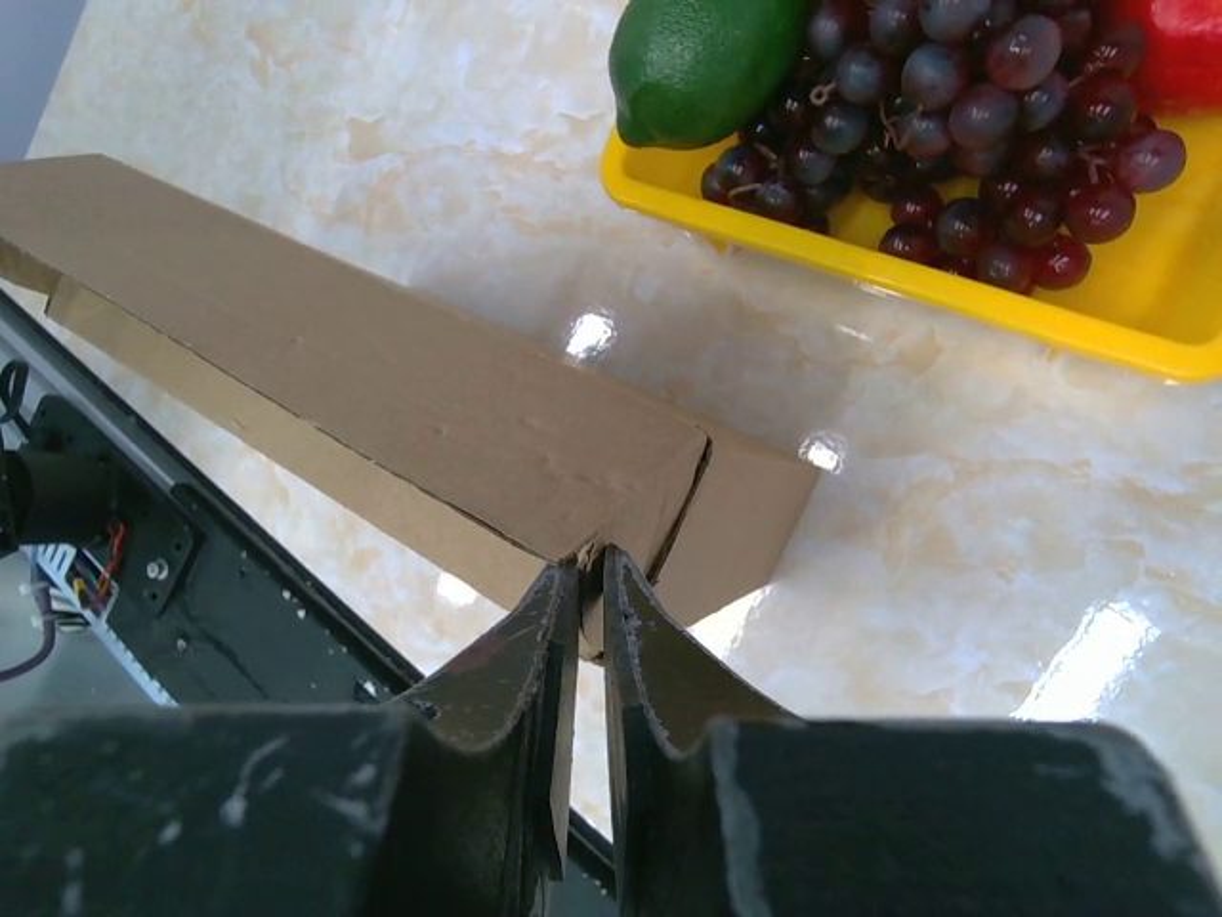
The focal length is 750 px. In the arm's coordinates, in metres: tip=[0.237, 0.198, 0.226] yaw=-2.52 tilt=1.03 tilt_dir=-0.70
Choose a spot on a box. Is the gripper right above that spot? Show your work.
Box: at (506, 459)
Spot straight below the gripper: (700, 560)
Gap right in the picture ≈ -0.029 m
Gap up in the picture ≈ 0.025 m
Picture right, in the arm's axes = (cos(yaw), sin(yaw)) = (cos(-2.52), sin(-2.52)) = (-0.813, -0.582)
Picture up, in the arm's axes = (-sin(yaw), cos(yaw)) = (0.582, -0.813)
Move = gap right · picture right + gap up · picture up = -0.029 · (-0.813, -0.582) + 0.025 · (0.582, -0.813) = (0.038, -0.003) m
New position = tip + move = (0.237, 0.198) + (0.038, -0.003) = (0.275, 0.195) m
Distance to move = √(0.038² + (-0.003)²) = 0.038 m
Lined up (within 0.02 m)? 0.038 ≥ 0.02, so no
